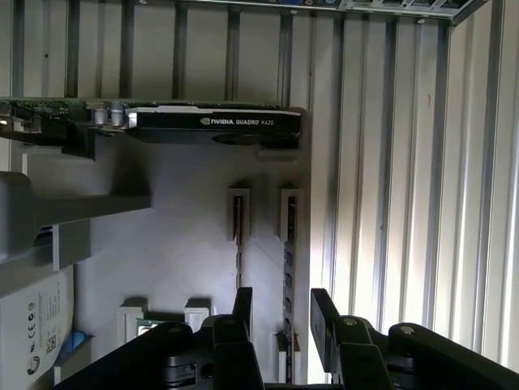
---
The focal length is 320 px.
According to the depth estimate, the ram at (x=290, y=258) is 23.4 cm from the camera.
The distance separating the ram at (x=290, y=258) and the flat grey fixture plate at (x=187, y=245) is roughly 7.5 cm.
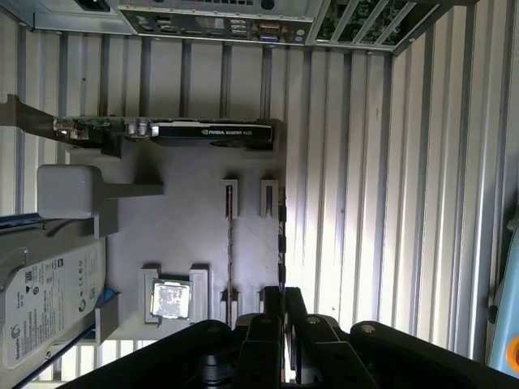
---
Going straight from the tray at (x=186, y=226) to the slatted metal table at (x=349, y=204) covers 16.0 cm.
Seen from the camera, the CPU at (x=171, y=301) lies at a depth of 29.9 cm.
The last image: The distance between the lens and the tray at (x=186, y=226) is 30.7 cm.
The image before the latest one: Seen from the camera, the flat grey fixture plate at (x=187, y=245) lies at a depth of 23.4 cm.
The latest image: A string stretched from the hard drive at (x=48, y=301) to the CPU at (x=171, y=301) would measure 10.3 cm.
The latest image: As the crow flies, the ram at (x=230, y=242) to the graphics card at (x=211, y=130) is 11.8 cm.
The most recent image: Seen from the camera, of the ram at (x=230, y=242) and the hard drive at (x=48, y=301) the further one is the ram.
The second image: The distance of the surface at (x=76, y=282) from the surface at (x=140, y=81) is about 19.1 cm.
